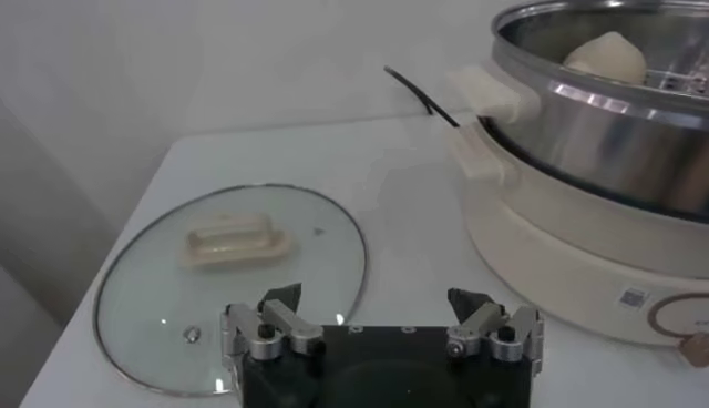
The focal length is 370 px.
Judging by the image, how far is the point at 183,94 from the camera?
0.598 metres

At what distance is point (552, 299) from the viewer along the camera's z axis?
338 millimetres

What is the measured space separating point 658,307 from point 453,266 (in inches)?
7.02

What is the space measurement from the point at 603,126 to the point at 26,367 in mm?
944

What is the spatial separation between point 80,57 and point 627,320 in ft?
2.492

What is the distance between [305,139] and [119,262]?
1.090ft

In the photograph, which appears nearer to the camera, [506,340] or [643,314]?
[506,340]

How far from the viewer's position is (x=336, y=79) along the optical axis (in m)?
0.617

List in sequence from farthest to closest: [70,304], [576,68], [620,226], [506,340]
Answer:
[70,304] → [576,68] → [620,226] → [506,340]

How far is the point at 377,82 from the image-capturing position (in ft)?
2.072

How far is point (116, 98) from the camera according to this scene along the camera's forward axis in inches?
23.00

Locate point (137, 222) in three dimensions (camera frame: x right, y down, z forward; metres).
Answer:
(-0.281, 0.021, 0.465)

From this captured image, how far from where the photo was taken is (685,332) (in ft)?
1.000

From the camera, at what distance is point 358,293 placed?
37.6 centimetres

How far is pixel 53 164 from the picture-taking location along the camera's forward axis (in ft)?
2.080

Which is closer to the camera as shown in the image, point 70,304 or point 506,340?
point 506,340

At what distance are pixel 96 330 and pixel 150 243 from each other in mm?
114

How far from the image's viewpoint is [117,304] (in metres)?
0.363

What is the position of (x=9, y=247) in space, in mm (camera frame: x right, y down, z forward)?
(-698, 85, 726)

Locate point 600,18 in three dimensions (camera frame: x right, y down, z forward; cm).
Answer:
(25.6, -19.6, 37.8)

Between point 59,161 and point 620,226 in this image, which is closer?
point 620,226

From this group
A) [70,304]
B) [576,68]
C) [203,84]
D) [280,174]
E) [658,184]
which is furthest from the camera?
[70,304]

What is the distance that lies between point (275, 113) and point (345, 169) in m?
0.185
